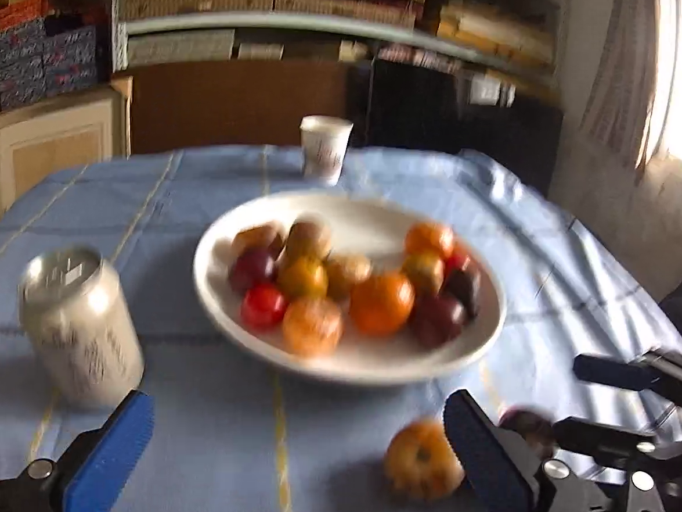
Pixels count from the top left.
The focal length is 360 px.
Quick one: is the paper cup at (324, 136) under 5 cm wide? Return a boolean.

false

As seen in the photo, which lies farther from the camera: the white plate at (372, 228) or the paper cup at (324, 136)?

the paper cup

Let me know the depth of the white drink can at (75, 319). In centimeters, please. No need to be exact.

16 cm

